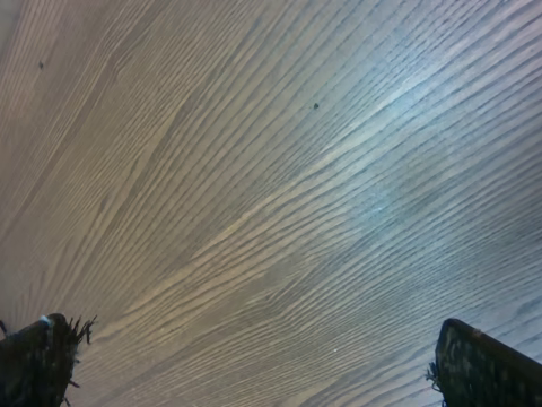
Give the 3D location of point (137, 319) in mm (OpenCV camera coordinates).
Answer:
(-159, 137, 430)

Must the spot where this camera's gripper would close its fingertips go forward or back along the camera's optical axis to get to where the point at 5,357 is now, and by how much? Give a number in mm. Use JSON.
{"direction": "back", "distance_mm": 25}

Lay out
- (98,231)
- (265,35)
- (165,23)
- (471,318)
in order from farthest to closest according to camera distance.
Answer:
(98,231) → (165,23) → (265,35) → (471,318)

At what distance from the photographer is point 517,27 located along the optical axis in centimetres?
22.3

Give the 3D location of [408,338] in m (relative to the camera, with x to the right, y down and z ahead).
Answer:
(0.106, 0.104, 0.286)

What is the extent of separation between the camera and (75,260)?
46.8cm

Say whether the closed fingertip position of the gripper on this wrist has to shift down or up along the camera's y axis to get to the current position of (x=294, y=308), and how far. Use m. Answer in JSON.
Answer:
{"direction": "down", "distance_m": 0.059}

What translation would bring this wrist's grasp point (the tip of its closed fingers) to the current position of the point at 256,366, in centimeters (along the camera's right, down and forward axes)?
(-1.1, 12.6, 26.4)

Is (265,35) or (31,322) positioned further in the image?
(31,322)

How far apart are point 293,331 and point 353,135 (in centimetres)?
18.2

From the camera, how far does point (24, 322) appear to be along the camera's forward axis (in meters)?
0.557

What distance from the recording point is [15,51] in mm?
456

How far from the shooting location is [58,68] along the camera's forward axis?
423 mm

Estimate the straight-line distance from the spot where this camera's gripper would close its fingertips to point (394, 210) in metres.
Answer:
0.205

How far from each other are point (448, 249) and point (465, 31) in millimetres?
145

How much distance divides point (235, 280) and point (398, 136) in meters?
0.197

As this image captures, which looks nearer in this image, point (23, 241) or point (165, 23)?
point (165, 23)

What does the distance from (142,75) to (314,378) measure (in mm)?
334

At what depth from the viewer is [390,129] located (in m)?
0.266

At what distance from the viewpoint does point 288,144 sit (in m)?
0.305

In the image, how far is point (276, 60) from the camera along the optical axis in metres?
0.297

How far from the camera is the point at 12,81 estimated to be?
1.539 feet

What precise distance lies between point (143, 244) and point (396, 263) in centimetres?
26.7

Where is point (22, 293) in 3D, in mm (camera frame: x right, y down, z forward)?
(-380, 137, 545)

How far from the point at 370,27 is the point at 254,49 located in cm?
9.5

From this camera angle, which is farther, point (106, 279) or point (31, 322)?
point (31, 322)

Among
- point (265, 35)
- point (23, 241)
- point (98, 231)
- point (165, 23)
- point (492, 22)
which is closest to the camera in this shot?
point (492, 22)
